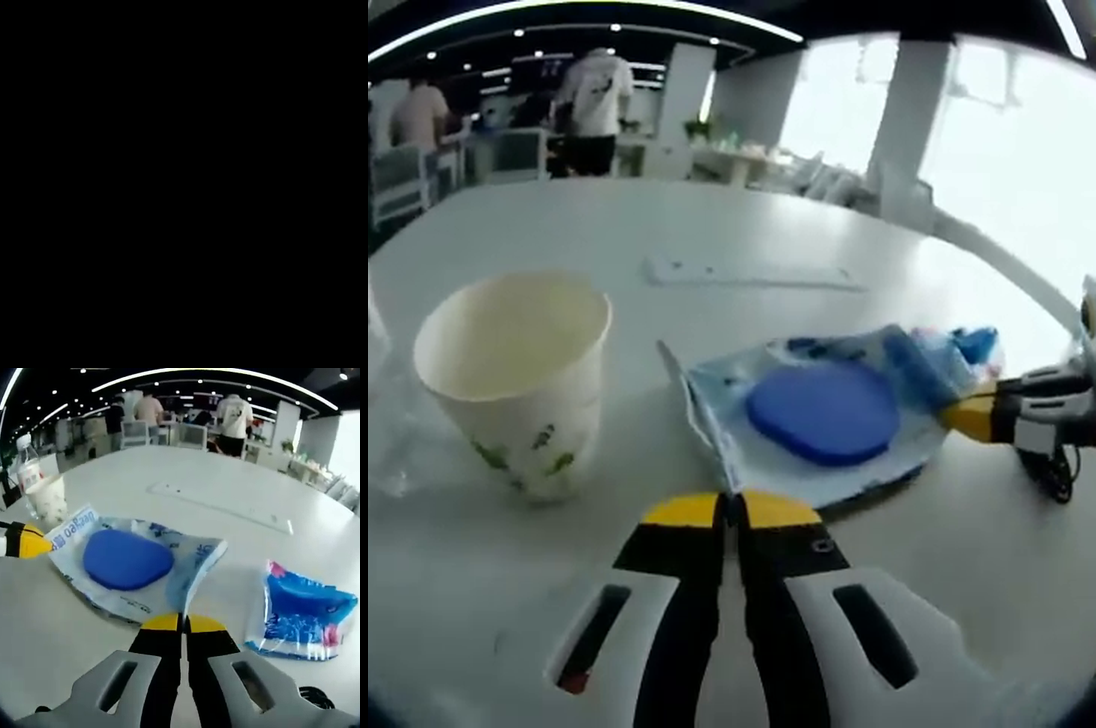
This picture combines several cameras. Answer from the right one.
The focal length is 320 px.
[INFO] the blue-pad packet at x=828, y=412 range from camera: 17.7cm.
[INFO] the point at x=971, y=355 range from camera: 26.7cm.
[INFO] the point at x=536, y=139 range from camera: 133.8cm.
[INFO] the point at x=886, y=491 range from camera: 15.7cm.
